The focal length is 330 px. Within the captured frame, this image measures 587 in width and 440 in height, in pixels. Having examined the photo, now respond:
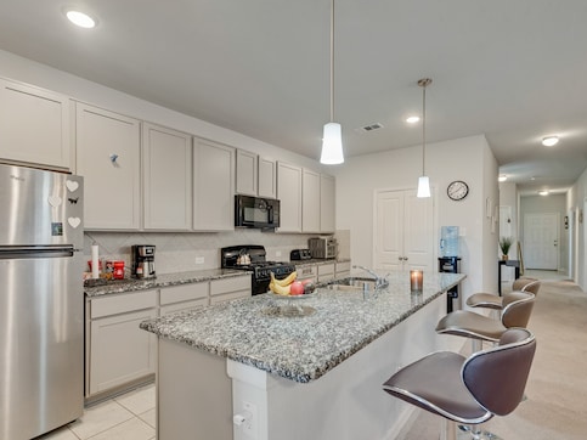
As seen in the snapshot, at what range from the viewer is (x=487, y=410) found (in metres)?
1.14

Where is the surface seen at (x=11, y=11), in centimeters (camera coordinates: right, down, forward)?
(-168, -124, 206)

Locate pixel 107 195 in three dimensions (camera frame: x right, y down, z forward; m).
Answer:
(-1.54, -0.20, 2.78)

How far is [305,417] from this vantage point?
125cm

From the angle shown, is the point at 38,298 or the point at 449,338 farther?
the point at 449,338

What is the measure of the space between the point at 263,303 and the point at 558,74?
304 centimetres

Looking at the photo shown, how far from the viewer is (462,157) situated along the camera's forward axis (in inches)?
177

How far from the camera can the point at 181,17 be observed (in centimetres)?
210

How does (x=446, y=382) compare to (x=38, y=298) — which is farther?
(x=38, y=298)

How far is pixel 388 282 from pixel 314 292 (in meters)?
0.75

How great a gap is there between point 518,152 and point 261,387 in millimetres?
5871

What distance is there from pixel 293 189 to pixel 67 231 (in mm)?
3043

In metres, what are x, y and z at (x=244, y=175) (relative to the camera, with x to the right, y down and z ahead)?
(-0.59, -0.53, 4.04)

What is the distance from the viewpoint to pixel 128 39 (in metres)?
2.31

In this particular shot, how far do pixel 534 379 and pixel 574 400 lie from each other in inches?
14.6

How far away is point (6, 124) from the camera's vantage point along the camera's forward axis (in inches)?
91.3

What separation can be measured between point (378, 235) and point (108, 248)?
3736 mm

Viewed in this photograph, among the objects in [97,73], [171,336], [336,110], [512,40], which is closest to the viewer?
[171,336]

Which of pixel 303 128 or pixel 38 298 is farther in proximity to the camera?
pixel 303 128

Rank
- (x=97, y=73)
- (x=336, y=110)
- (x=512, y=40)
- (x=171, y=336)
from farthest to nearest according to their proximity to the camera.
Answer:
(x=336, y=110)
(x=97, y=73)
(x=512, y=40)
(x=171, y=336)

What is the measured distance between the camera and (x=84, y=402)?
2401 mm

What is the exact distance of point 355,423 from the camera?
1.59 m

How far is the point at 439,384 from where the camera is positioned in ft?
4.37
